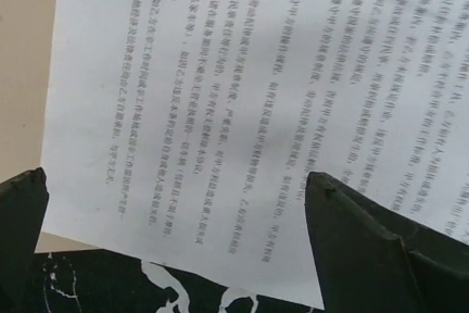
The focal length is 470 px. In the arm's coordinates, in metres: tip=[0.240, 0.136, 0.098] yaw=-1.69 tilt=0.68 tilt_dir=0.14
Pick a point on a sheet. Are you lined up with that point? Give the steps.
Sheet: at (369, 22)
Spot straight below the gripper: (213, 125)
Gap right in the image ≈ 0.070 m
Gap up in the image ≈ 0.050 m
Image right, in the arm's axes = (cos(yaw), sin(yaw)) = (cos(-1.69), sin(-1.69)) = (-0.119, -0.993)
Image up, in the arm's axes = (-sin(yaw), cos(yaw)) = (0.993, -0.119)
Move = gap right × image right + gap up × image up = 0.070 × (-0.119, -0.993) + 0.050 × (0.993, -0.119) = (0.041, -0.075) m
Goal = tip + move = (0.240, 0.136) + (0.041, -0.075) = (0.281, 0.061) m
Length of the move = √(0.041² + (-0.075)²) = 0.085 m
Lined up (within 0.02 m)? 0.085 ≥ 0.02, so no
